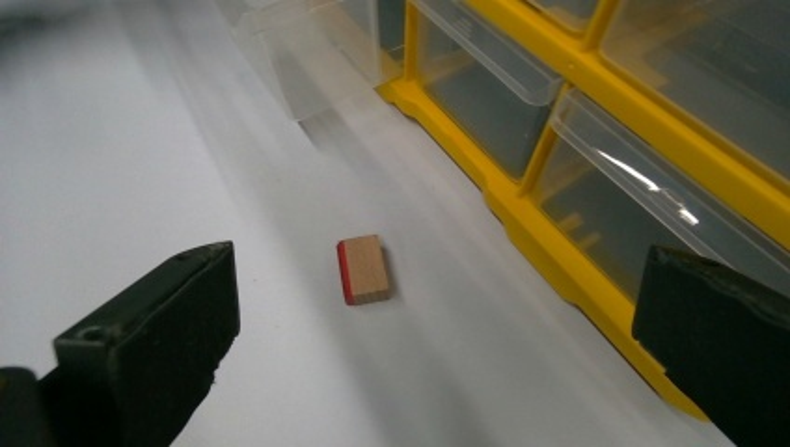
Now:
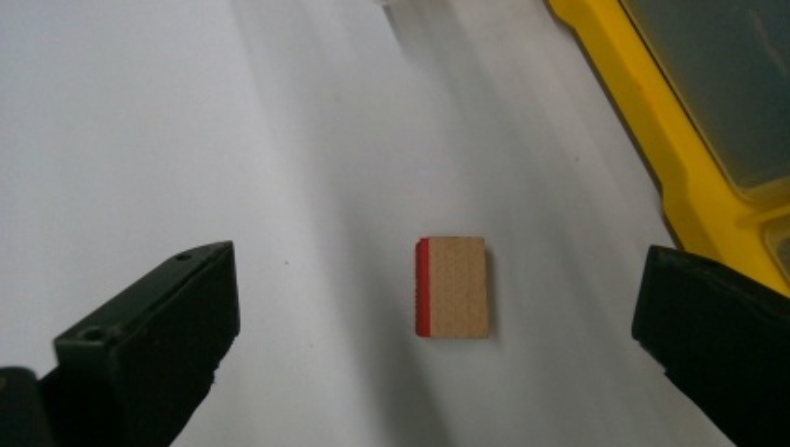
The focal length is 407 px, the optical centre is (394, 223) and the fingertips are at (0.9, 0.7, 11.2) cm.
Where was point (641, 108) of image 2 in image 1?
[456, 149]
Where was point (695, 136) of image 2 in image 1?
[485, 156]
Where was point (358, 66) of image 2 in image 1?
[289, 159]
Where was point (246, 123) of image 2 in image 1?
[218, 202]
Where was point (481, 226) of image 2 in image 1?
[379, 234]
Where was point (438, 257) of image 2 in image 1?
[351, 250]
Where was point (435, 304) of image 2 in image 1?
[352, 277]
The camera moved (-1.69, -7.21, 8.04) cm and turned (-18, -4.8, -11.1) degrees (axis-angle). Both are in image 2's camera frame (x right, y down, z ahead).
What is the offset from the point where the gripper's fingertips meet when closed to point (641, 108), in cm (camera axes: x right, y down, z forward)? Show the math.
Match in image 1: (456, 149)
Lens distortion: small
With the camera's turn undone = (456, 149) rotated by (18, 4.8, 11.1) degrees = (529, 21)
Parallax in x = 529 - 641 = -112 px
Pixels from centre = 529 - 394 = 135 px
Depth = (focal length * move right - pixels from centre * move ahead) / parallax = (407 * (-1.69) - 135 * 8.04) / (-112) = (-687.83 - 1085.4) / (-112) = -1773.23 / (-112) = 15.8 cm
Right of the camera = (x - centre x) * depth / focal length = (641 - 394) * 15.8 / 407 = 9.6 cm
Down from the camera = (y - centre y) * depth / focal length = (108 - 223) * 15.8 / 407 = -4.5 cm
Offset = (right, down, depth) - fingertips = (9.6, -4.5, 15.8) - (0.9, 0.7, 11.2) = (8.7, -5.2, 4.6) cm
Would the fingertips close on that exact spot? no
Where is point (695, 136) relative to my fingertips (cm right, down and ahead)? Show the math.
Match in image 1: (485, 156)
Lens distortion: small
With the camera's turn undone = (485, 156) rotated by (18, 4.8, 11.1) degrees = (559, 36)
Parallax in x = 559 - 695 = -136 px
Pixels from centre = 559 - 394 = 165 px
Depth = (focal length * move right - pixels from centre * move ahead) / parallax = (407 * (-1.69) - 165 * 8.04) / (-136) = (-687.83 - 1326.6) / (-136) = -2014.43 / (-136) = 14.8 cm
Right of the camera ~ 11.1 cm
Down from the camera ~ -3.2 cm
Offset = (right, down, depth) - fingertips = (11.1, -3.2, 14.8) - (0.9, 0.7, 11.2) = (10.2, -3.9, 3.6) cm
Would the fingertips close on that exact spot? no
